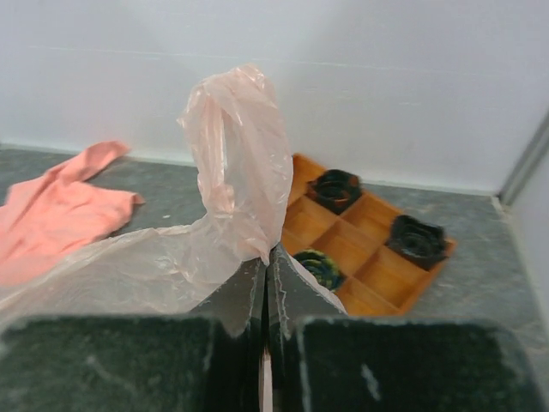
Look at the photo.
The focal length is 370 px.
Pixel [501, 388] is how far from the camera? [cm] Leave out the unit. 3.0
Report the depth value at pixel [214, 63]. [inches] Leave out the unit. 26.2
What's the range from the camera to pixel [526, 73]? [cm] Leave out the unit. 59.3
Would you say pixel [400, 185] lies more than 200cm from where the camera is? Nope.
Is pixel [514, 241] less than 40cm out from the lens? Nope.
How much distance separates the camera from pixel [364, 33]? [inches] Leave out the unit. 23.3
